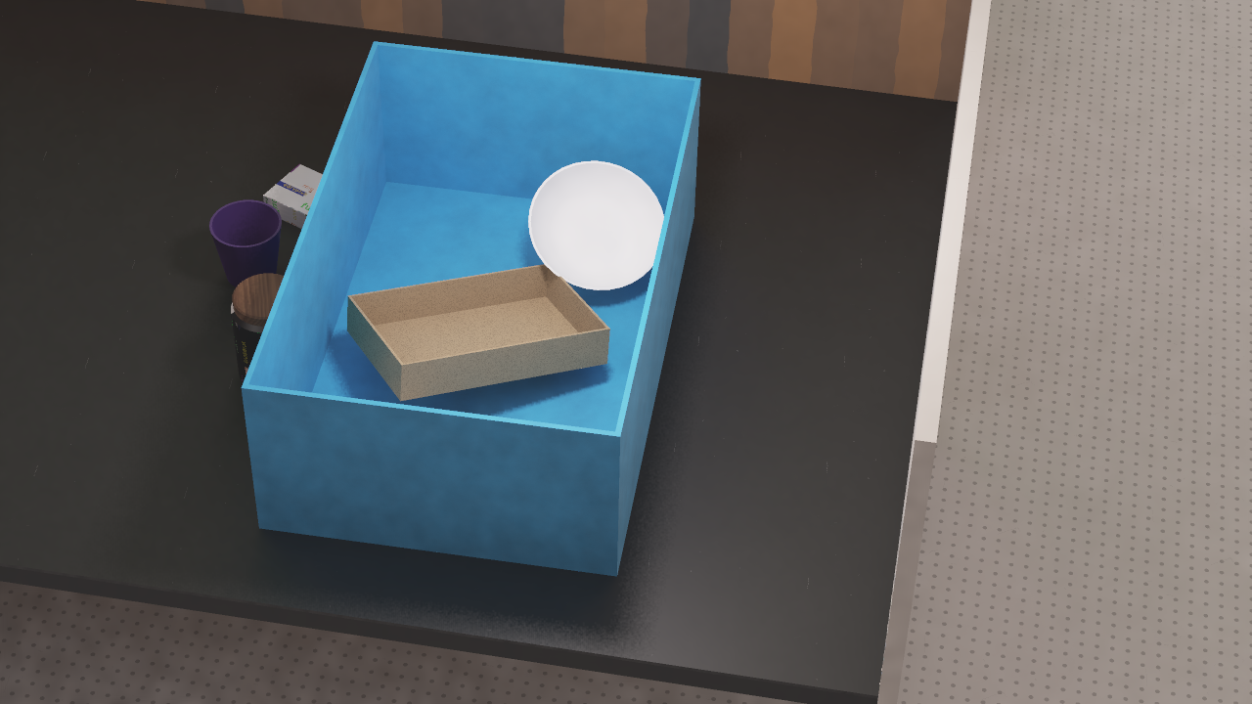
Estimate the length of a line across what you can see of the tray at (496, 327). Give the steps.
Real size ≈ 27.5 cm
Opposite edges: (362, 350), (594, 312)
Size in pixels = √((594 - 362)² + (350 - 312)²) = 235 px
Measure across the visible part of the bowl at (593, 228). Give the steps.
Real size ≈ 16.0 cm
Opposite edges: (580, 287), (608, 163)
Size in pixels = √((608 - 580)² + (287 - 163)²) = 127 px
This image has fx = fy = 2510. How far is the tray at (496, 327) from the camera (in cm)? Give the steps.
Distance = focal length · real size / size in pixels = 2510 · 27.5 / 235 = 293.7 cm
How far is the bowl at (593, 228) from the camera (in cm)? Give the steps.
Distance = focal length · real size / size in pixels = 2510 · 16.0 / 127 = 316.2 cm
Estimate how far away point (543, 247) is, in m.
3.01
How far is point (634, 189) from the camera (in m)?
3.05
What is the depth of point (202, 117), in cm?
327.4
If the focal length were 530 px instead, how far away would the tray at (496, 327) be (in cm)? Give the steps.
Distance = focal length · real size / size in pixels = 530 · 27.5 / 235 = 62.0 cm
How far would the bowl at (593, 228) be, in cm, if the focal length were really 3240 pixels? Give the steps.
Distance = focal length · real size / size in pixels = 3240 · 16.0 / 127 = 408.2 cm
